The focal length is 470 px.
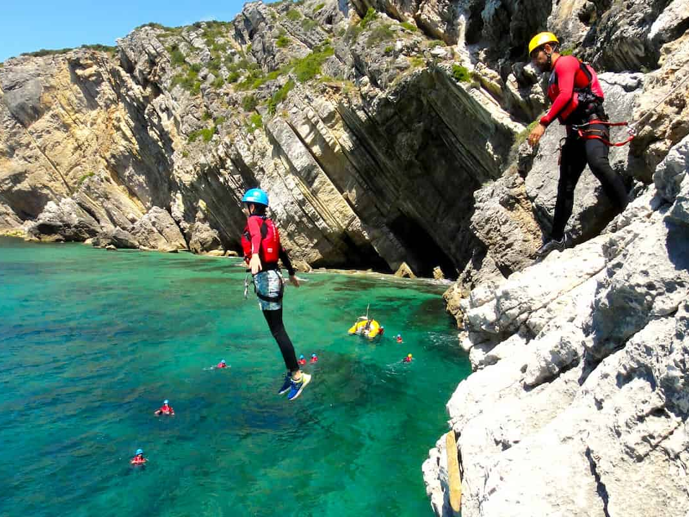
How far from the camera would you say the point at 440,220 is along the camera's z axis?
2785 cm

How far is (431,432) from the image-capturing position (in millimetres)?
9445

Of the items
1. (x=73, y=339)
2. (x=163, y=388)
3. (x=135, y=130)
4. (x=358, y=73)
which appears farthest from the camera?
(x=135, y=130)

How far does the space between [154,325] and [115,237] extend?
34925mm

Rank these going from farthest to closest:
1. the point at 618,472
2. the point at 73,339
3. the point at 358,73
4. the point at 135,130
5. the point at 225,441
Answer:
the point at 135,130, the point at 358,73, the point at 73,339, the point at 225,441, the point at 618,472

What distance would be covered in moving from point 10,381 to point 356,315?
38.5 feet

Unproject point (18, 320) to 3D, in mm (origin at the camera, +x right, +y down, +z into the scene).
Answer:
(-12488, 2365, 18286)

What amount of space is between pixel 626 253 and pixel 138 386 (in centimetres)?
1159

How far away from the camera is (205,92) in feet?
143

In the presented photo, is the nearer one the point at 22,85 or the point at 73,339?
the point at 73,339

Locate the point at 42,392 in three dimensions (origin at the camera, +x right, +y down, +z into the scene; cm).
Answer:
(-736, 328, 1164)

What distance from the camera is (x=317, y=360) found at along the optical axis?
46.0ft

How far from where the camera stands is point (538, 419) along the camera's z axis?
420cm

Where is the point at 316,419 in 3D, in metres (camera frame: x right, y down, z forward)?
(-0.60, 3.52, 10.18)

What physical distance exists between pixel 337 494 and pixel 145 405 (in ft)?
18.3

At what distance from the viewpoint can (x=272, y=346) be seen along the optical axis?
50.8 ft

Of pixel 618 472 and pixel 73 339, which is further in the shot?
pixel 73 339

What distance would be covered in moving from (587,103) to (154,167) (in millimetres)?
51511

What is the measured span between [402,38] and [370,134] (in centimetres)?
556

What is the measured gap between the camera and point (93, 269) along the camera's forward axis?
32567mm

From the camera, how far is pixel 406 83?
24.0 meters

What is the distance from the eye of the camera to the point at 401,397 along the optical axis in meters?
11.2

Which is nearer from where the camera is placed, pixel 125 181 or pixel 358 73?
pixel 358 73
